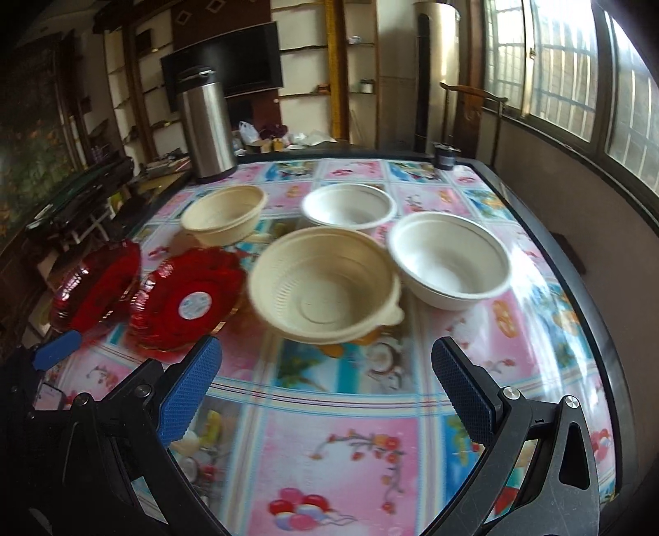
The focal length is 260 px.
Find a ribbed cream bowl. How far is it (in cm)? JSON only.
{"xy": [325, 285], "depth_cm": 29.0}
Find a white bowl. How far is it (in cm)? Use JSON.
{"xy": [449, 260], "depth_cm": 30.7}
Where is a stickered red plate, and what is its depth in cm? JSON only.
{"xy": [190, 301], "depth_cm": 28.3}
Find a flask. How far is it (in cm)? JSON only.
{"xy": [206, 124], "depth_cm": 49.1}
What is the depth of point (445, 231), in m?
0.308
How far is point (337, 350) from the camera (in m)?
0.232
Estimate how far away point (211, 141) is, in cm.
52.3
